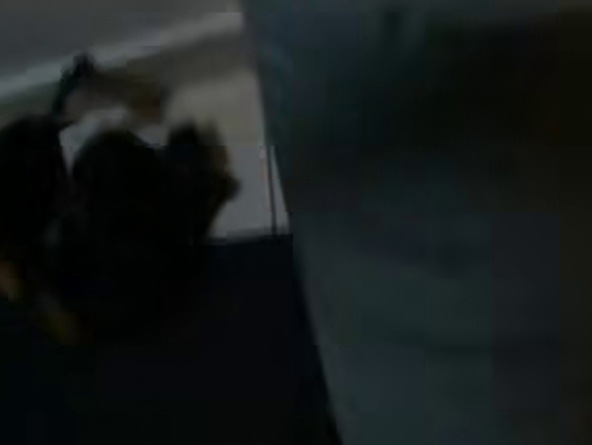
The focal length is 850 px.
[request] Please report the distance between the lens and point column 136, row 61.
[reply] Around 836 mm
[request] Give the depth of point column 92, row 53 relative to the camera.
[reply] Around 834 mm
[request] What's farther from the viewpoint: point column 549, row 156 or point column 146, row 82?
[reply] Point column 146, row 82
[request] Point column 590, row 75 — depth?
[reply] Around 47 mm
[request] Between point column 92, row 53 and point column 146, row 82, what's the distance?
[reply] Around 66 mm
[request] Camera-to-point column 40, row 88 range?
[reply] Around 880 mm
[request] What's the depth of point column 9, row 42 in this frame?
[reply] Around 812 mm
